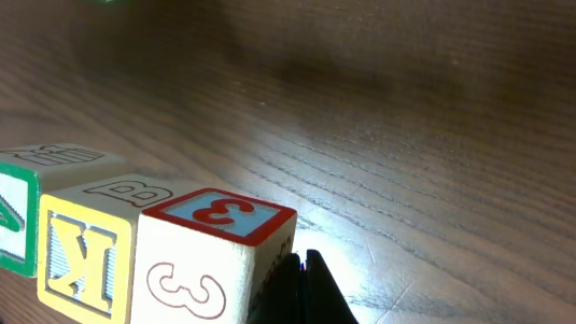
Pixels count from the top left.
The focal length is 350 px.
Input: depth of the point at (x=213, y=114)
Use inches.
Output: 8 inches
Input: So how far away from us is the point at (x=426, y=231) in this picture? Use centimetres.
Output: 17 centimetres
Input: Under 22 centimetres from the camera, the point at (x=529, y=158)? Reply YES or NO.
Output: YES
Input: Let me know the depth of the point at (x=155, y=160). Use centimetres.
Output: 23 centimetres
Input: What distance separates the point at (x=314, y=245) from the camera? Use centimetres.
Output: 19 centimetres
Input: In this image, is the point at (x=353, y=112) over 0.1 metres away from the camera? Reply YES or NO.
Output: YES
